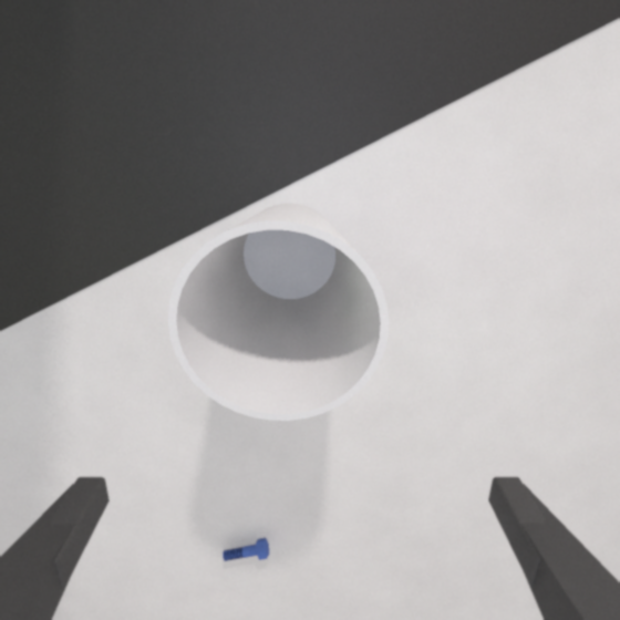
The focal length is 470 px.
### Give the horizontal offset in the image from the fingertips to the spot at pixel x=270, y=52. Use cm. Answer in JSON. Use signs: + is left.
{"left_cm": 1.4}

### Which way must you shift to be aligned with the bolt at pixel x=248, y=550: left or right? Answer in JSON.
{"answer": "left"}

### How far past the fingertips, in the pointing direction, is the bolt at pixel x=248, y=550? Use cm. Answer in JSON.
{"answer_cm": 16.7}

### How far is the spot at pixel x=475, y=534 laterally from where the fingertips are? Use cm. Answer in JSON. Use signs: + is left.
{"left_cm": -12.6}

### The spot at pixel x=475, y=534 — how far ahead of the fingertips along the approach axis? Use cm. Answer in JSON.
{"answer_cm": 17.3}

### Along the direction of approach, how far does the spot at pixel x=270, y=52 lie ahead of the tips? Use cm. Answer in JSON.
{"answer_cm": 16.6}

